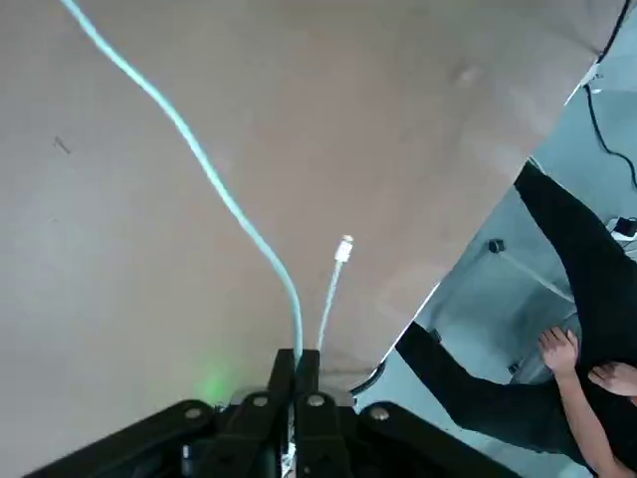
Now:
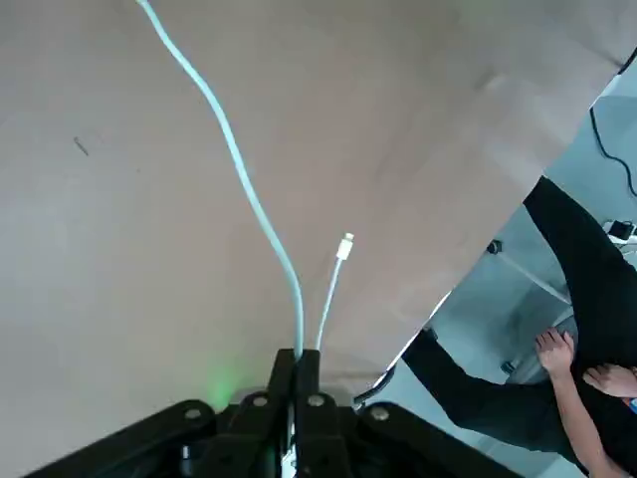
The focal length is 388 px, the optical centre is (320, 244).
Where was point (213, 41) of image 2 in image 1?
[186, 40]
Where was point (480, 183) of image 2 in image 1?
[461, 175]
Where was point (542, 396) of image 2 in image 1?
[547, 397]
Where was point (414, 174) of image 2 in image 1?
[393, 167]
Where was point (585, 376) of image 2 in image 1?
[591, 375]
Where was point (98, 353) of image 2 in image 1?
[86, 350]
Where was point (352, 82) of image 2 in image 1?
[325, 76]
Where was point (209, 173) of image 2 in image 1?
[188, 170]
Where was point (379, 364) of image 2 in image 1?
[372, 360]
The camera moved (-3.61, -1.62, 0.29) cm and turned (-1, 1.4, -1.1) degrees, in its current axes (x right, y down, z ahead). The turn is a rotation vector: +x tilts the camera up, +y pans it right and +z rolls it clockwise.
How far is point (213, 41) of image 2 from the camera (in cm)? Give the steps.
Same point in image 1: (186, 40)
Lens distortion: small
Without the rotation = (186, 40) rotated by (1, -1.4, 1.1) degrees = (178, 27)
Parallax in x = 178 - 213 = -35 px
Pixels from centre = 178 - 320 = -142 px
Depth = (focal length × move right - pixels from centre × move ahead) / parallax = (388 × (-3.61) - (-142) × 0.29) / (-35) = (-1400.68 - (-41.18)) / (-35) = -1359.5 / (-35) = 38.8 cm
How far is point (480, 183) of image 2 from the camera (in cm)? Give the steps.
Same point in image 1: (461, 175)
Lens distortion: small
Without the rotation = (461, 175) rotated by (1, -1.4, 1.1) degrees = (452, 171)
Parallax in x = 452 - 480 = -28 px
Pixels from centre = 452 - 320 = 132 px
Depth = (focal length × move right - pixels from centre × move ahead) / parallax = (388 × (-3.61) - 132 × 0.29) / (-28) = (-1400.68 - 38.28) / (-28) = -1438.96 / (-28) = 51.4 cm
